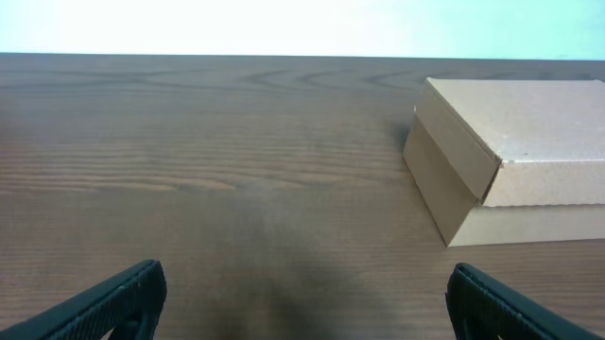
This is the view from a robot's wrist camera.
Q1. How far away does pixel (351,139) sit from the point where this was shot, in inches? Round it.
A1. 16

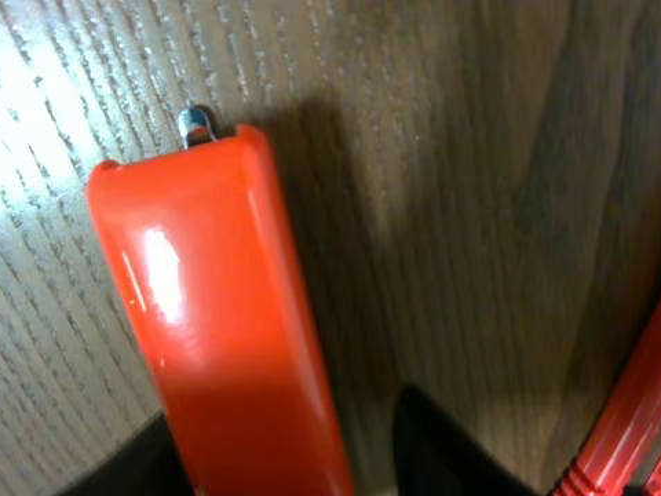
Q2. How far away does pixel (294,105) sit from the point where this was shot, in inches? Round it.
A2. 3

